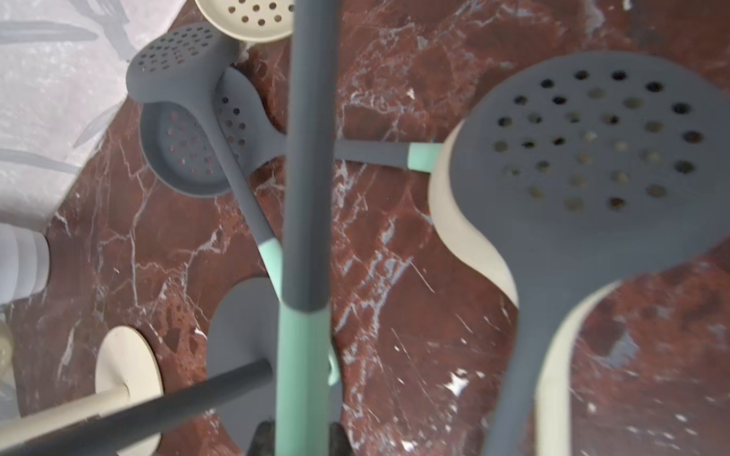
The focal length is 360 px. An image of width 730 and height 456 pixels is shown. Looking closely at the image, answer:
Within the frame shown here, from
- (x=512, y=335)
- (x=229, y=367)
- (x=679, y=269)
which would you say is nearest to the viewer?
(x=679, y=269)

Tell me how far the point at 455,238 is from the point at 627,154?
6.8cm

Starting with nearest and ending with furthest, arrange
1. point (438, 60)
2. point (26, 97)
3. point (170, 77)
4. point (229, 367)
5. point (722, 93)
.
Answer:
point (722, 93), point (438, 60), point (170, 77), point (229, 367), point (26, 97)

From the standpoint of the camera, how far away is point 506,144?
17.1 centimetres

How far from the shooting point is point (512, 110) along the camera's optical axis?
6.97 inches

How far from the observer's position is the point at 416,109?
0.773 feet

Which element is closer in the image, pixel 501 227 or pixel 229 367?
pixel 501 227

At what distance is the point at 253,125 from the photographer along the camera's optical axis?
0.913ft

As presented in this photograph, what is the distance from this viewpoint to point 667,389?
18.4 cm

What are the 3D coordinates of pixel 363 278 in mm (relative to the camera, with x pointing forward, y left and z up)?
(247, 3, -32)

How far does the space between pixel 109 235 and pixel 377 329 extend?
1.172 ft

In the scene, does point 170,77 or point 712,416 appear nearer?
point 712,416

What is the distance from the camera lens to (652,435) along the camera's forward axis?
0.608 feet

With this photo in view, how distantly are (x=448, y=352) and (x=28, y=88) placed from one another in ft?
1.626

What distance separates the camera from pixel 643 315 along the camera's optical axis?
0.189 m

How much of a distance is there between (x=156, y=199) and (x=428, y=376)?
0.311 m

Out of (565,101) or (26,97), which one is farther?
(26,97)

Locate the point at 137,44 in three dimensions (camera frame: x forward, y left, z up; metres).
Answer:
(0.378, 0.265, 0.200)

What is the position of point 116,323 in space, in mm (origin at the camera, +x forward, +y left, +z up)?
(377, 294, -106)

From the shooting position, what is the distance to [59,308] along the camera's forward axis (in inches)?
17.54

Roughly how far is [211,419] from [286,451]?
301 millimetres

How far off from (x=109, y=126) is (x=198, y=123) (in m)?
0.229

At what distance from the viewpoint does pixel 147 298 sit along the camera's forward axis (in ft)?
1.155
